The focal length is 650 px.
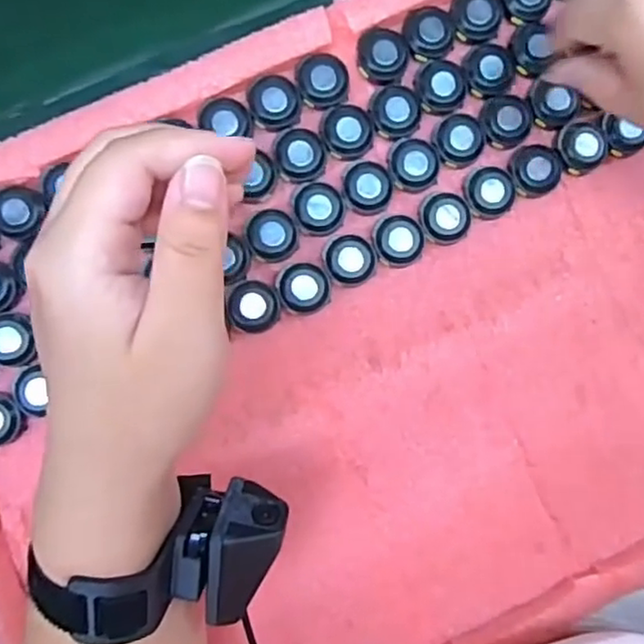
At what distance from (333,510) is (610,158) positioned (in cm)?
26.9

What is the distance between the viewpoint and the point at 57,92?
1.346 feet

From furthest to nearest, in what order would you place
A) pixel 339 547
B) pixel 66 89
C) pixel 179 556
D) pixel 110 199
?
pixel 66 89 > pixel 339 547 > pixel 179 556 > pixel 110 199

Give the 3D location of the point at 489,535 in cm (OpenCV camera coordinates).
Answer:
(9.9, 12.6, 37.3)

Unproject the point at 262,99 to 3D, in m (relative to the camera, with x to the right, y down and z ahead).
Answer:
(-0.032, -0.124, 0.376)

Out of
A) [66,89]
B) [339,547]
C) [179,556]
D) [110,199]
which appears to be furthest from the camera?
[66,89]

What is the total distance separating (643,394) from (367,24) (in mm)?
272

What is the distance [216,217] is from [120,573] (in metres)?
0.138

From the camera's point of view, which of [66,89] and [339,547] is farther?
[66,89]

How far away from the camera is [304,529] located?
1.227 ft

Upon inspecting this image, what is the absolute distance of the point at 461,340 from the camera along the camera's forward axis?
0.384 m

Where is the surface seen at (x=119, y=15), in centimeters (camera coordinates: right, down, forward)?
(-12.4, -18.8, 42.2)

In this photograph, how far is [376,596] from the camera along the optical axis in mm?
373

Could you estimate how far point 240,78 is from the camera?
37.3cm

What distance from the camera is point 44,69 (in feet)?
1.351

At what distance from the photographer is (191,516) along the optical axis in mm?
274

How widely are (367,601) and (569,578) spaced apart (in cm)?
11.9

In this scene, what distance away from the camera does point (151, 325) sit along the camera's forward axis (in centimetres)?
20.1

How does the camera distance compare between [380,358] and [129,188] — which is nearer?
[129,188]

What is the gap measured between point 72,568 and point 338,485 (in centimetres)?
16.8

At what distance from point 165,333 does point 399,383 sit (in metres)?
0.205

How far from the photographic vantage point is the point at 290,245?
374mm

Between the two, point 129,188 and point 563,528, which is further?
point 563,528
